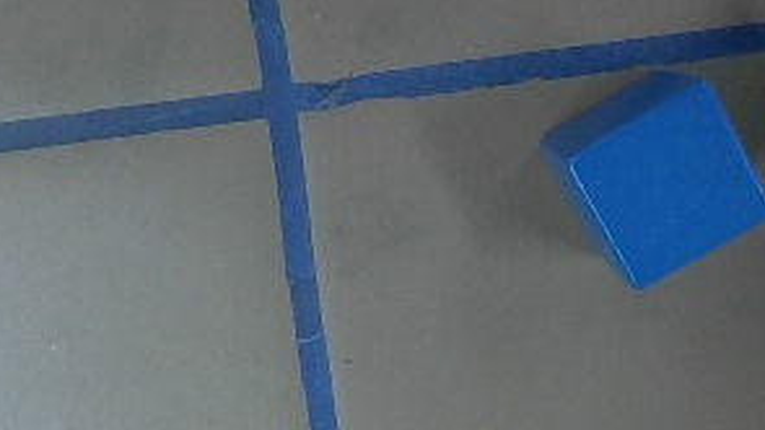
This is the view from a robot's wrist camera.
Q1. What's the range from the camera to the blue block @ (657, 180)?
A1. roughly 36.5 centimeters

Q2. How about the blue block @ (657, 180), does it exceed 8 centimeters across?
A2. no

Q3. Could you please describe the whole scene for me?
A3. The photo looks down at a plain grey surface with two strips of blue tape crossing towards the upper left. A bright blue block sits on the right side, turned at an angle, with a soft shadow beside it.

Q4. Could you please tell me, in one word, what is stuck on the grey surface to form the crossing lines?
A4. Tape

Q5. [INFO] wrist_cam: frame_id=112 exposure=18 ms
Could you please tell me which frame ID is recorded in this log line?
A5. The recorded frame ID is 112.

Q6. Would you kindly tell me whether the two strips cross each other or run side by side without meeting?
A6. The two strips cross each other.

